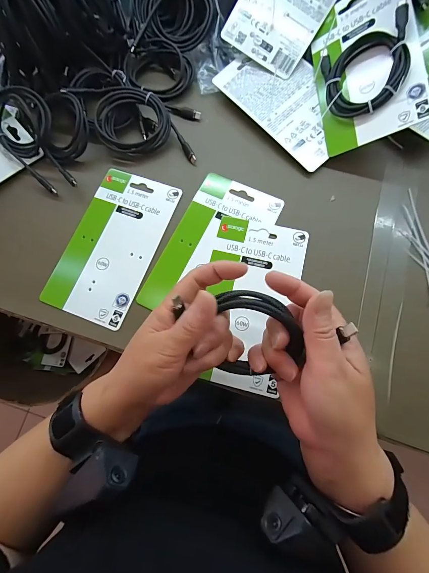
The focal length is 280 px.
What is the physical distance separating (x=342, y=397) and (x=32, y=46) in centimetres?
48.0

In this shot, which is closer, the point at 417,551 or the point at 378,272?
the point at 417,551

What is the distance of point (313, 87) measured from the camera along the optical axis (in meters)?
0.34

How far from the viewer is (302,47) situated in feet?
1.12

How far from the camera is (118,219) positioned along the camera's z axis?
33.5 centimetres

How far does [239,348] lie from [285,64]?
0.35 m

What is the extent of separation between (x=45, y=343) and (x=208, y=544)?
68.7 centimetres

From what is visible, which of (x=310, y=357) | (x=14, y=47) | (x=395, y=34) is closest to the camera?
(x=310, y=357)

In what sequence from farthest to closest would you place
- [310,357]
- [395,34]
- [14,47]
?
[14,47] > [395,34] > [310,357]

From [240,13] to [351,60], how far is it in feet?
0.48

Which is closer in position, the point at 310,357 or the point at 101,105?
the point at 310,357

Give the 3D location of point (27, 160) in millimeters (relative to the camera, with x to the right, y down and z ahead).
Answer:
(-232, -156, 352)

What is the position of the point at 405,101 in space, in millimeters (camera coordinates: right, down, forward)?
(195, -188, 288)

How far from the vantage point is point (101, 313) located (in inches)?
12.00

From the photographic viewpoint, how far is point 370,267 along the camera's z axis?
0.997 feet

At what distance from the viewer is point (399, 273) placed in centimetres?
30.1

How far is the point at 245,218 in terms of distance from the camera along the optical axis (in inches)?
12.89

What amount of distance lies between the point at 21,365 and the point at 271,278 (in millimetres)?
907

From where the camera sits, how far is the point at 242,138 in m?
0.35

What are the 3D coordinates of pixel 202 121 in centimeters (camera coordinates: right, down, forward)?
(-1.5, -21.3, 36.4)

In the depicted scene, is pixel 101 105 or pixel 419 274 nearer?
pixel 419 274

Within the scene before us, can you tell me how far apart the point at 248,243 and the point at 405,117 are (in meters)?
0.20

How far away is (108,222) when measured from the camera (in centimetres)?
33.4
